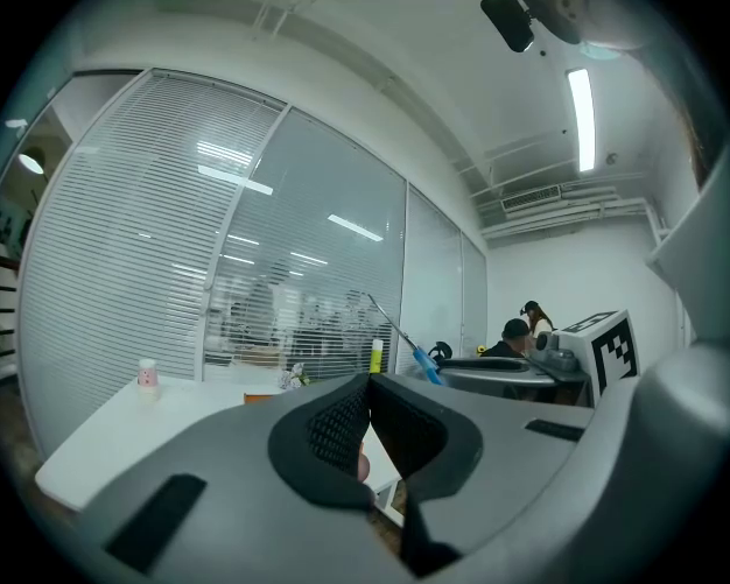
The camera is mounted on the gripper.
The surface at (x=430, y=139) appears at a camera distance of 75.0 in.
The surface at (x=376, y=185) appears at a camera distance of 44.5 in.
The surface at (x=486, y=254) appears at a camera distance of 108.3 in.
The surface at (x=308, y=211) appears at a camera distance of 32.4 in.
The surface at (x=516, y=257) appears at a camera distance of 98.1 in.
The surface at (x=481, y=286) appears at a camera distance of 94.3 in.
